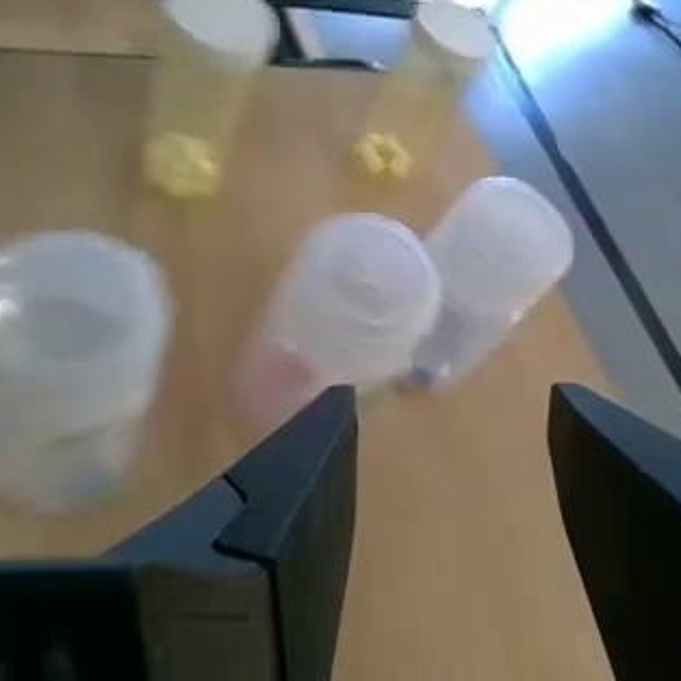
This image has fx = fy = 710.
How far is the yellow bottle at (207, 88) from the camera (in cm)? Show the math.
Real size ≈ 2.5 cm
Edge pixels: (155, 82), (250, 93)
Size in pixels = sqrt((250 - 155)^2 + (93 - 82)^2) = 96 px
Depth = focal length * real size / size in pixels = 710 * 2.5 / 96 = 18.5 cm
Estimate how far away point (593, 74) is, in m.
2.407
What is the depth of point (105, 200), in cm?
20.0
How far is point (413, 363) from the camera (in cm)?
20.4
